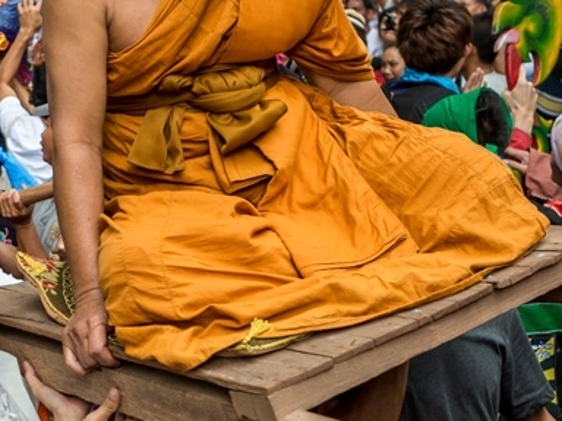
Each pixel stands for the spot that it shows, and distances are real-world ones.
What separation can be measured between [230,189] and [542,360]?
1440 mm

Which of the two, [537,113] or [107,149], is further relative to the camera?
[537,113]

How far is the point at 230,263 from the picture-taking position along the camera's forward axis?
2.46m

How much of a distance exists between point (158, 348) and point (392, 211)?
75cm

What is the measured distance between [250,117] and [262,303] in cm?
51

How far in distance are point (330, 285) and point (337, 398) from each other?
0.30 meters

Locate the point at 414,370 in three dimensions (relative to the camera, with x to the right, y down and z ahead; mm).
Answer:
(302, 365, 2850)

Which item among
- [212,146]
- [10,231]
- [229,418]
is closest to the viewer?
[229,418]

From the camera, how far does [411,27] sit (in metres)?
5.25

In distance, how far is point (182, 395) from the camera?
2.31 meters

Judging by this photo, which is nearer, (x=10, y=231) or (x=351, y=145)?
(x=351, y=145)

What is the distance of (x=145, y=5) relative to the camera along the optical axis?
266 centimetres

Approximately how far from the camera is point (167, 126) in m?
2.69

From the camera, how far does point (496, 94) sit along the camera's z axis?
4.46m

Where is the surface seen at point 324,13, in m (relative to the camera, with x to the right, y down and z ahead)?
(0.10, -0.47, 2.94)

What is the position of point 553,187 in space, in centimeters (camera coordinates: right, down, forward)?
(96, -8, 451)

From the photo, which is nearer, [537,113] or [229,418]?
[229,418]

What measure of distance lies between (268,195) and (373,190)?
25 centimetres

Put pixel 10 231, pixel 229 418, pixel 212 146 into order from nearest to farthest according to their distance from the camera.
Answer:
1. pixel 229 418
2. pixel 212 146
3. pixel 10 231

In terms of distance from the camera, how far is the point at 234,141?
2.67 metres

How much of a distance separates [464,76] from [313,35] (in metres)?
4.54

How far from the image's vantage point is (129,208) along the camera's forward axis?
260cm

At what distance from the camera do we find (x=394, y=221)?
272 cm
